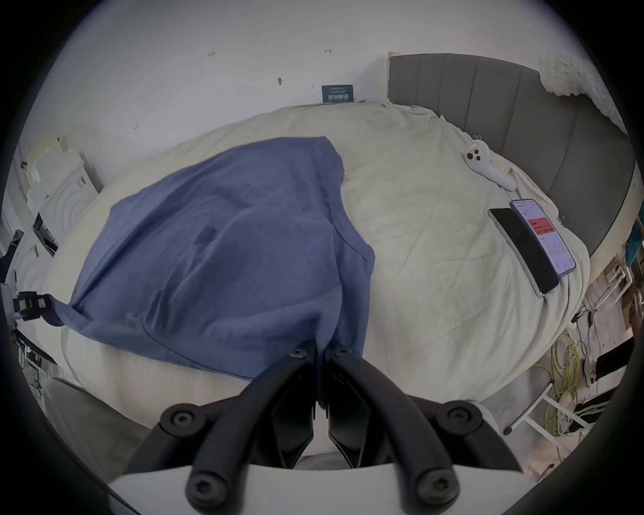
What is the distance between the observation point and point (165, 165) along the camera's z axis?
1.542ft

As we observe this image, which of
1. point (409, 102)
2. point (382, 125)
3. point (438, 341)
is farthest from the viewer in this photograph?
point (409, 102)

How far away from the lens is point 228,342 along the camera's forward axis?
143 millimetres

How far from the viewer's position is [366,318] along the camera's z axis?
14.2cm

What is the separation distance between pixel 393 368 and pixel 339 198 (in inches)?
7.57

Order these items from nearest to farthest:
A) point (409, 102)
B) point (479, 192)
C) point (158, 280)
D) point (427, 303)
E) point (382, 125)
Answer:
point (427, 303) < point (158, 280) < point (479, 192) < point (382, 125) < point (409, 102)

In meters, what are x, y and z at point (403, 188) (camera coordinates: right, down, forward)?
(0.117, -0.100, 0.247)

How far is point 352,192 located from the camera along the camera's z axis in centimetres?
24.7

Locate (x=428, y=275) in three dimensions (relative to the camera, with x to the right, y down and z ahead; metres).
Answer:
(0.104, 0.017, 0.168)

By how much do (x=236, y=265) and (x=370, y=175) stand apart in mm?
229

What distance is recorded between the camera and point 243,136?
0.476 m

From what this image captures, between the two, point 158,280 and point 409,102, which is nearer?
point 158,280

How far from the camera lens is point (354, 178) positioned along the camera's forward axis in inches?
10.56

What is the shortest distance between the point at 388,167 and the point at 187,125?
121.1 cm

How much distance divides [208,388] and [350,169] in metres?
0.344

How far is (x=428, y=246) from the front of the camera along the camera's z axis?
0.187 meters

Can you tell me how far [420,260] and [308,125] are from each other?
0.497 m

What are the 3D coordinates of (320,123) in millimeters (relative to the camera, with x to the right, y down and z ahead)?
(-7, -382, 457)

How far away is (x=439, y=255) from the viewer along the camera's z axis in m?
0.179

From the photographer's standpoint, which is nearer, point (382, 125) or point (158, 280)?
point (158, 280)

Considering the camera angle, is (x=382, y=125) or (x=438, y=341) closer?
(x=438, y=341)

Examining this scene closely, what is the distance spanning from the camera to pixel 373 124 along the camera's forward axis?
0.423 metres

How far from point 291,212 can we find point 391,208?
0.124 metres
